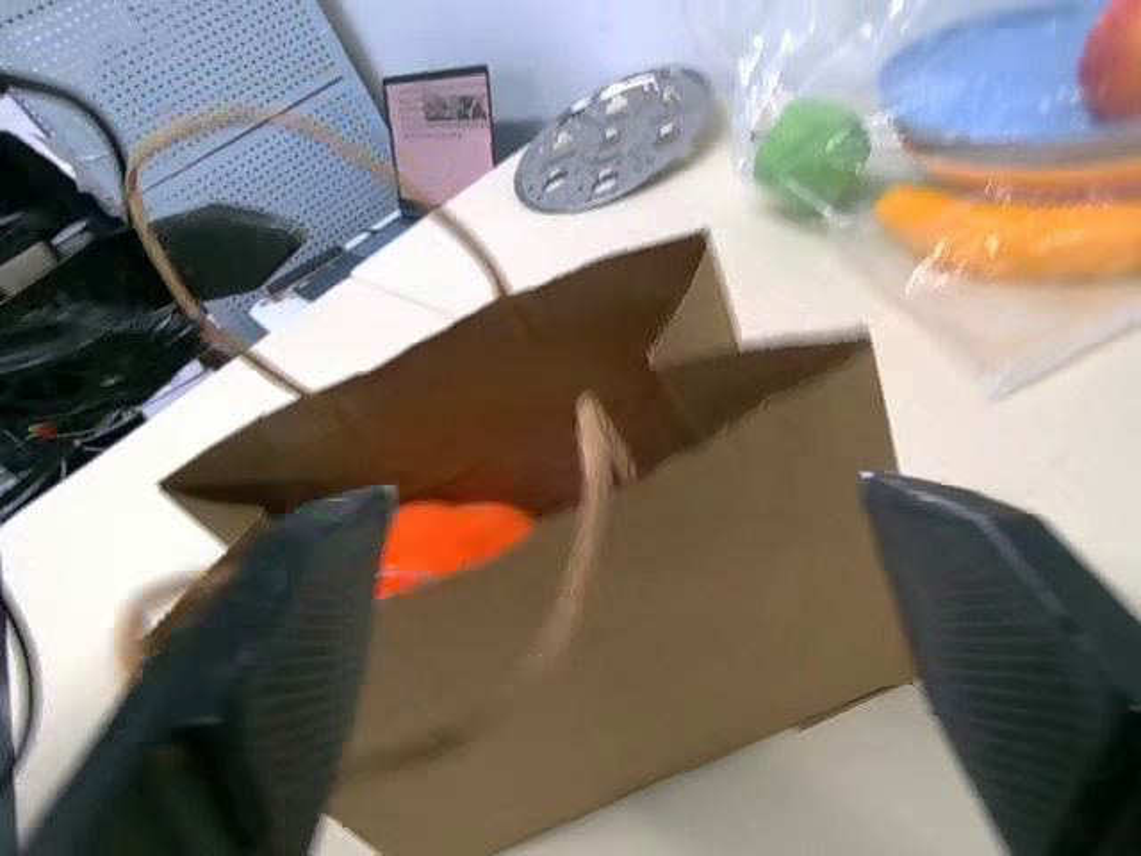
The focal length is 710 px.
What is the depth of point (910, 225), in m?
0.403
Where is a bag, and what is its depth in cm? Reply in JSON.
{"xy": [758, 437], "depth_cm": 14.7}
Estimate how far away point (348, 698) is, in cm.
8.4
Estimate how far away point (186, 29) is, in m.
1.066
